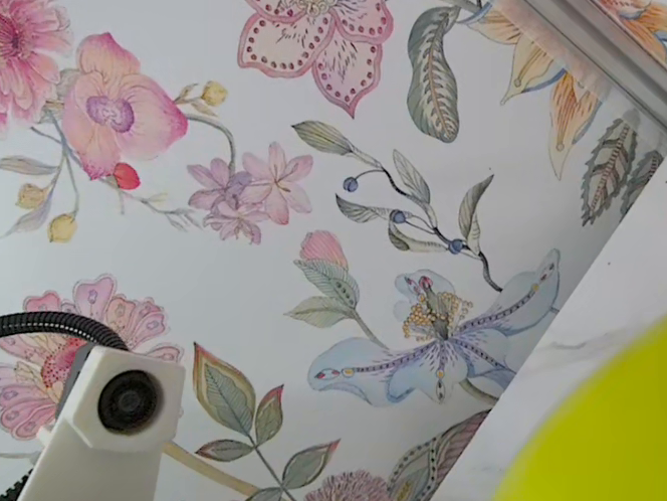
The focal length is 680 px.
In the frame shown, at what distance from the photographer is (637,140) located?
56.1 centimetres

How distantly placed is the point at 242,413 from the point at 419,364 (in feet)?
0.52

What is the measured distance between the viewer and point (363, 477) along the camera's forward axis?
629mm

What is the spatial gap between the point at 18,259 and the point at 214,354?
0.17 meters

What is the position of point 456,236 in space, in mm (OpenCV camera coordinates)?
(112, -12, 586)

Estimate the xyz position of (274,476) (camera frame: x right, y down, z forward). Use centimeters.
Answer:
(-4.4, 18.5, 63.2)

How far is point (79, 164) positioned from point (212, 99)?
11.4 centimetres

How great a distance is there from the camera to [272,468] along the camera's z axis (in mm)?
631

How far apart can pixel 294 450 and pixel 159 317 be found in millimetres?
159

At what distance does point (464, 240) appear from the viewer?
587mm

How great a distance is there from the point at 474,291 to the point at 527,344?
70mm

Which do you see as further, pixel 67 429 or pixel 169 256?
pixel 169 256

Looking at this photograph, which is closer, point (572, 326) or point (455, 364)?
point (572, 326)

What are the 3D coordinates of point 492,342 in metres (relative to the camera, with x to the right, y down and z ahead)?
(0.148, 0.077, 0.602)

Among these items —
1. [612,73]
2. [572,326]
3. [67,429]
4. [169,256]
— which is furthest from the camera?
[169,256]

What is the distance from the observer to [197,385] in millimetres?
620

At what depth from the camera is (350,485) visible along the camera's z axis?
63.1cm

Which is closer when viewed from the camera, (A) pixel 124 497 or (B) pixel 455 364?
(A) pixel 124 497

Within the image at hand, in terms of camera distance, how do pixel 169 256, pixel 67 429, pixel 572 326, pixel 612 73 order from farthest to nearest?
pixel 169 256 > pixel 612 73 > pixel 572 326 > pixel 67 429

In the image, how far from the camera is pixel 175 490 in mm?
637

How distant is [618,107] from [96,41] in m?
0.43

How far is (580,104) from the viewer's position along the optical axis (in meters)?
0.56

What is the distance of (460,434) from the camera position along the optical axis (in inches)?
24.34
